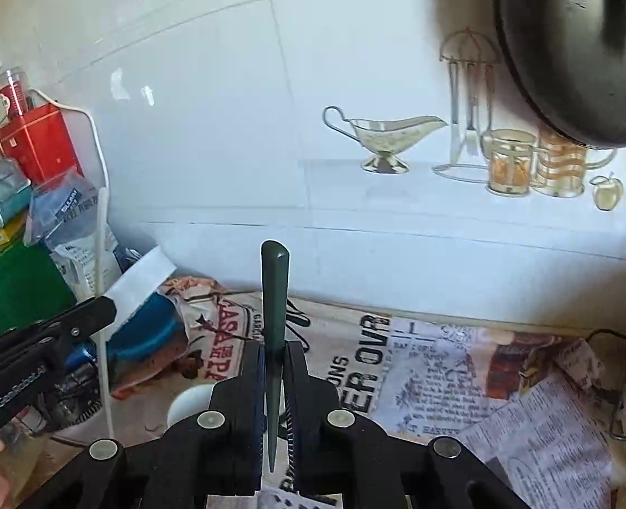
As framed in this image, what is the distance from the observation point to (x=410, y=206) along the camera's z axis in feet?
1.286

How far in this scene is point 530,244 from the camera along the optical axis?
363 millimetres

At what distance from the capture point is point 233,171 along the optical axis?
0.436m

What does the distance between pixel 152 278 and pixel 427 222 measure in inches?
14.72

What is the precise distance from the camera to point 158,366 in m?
0.461

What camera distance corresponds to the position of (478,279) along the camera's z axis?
415 millimetres

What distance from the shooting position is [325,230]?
1.474 feet

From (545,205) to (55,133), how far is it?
739 mm

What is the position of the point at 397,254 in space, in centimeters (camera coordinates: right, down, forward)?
(11.0, 0.0, 43.6)

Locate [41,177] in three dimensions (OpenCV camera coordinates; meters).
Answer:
(-0.451, -0.139, 0.435)

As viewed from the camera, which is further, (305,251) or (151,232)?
(151,232)

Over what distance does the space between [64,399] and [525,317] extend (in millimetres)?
688

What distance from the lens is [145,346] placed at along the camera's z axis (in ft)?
1.518

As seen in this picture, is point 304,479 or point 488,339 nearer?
point 304,479

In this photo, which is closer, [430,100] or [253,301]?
[430,100]

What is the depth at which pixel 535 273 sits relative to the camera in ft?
1.243

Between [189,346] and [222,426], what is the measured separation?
50.3 centimetres
